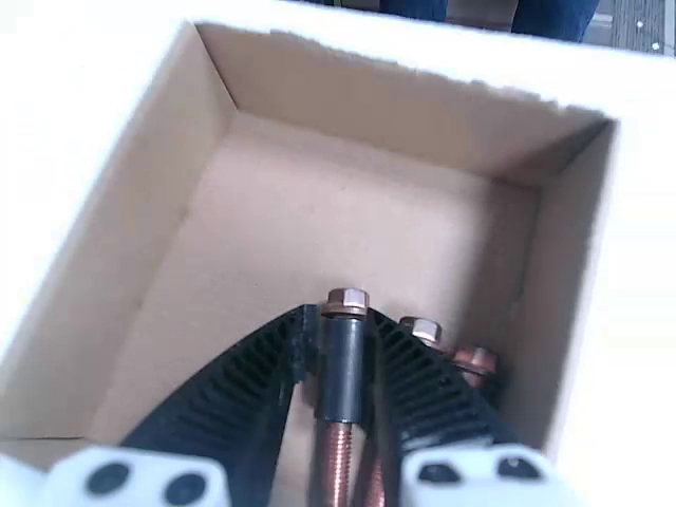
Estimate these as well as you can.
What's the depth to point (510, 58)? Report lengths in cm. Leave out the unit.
16
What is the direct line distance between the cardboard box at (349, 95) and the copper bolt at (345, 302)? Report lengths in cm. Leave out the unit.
8
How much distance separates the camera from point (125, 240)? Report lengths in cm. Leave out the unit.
17
